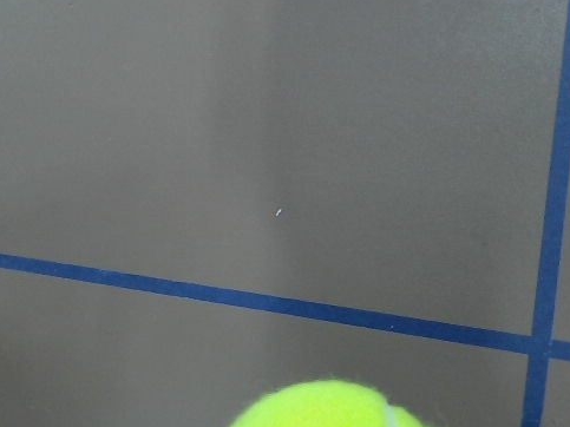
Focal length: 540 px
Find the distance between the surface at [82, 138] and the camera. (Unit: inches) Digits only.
14.8

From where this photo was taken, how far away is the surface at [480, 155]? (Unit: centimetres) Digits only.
30.8

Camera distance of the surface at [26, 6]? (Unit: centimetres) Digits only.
39.2

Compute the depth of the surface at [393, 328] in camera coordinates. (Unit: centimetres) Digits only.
31.8

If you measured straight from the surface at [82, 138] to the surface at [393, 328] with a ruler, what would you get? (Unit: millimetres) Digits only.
243

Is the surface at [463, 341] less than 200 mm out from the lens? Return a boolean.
false

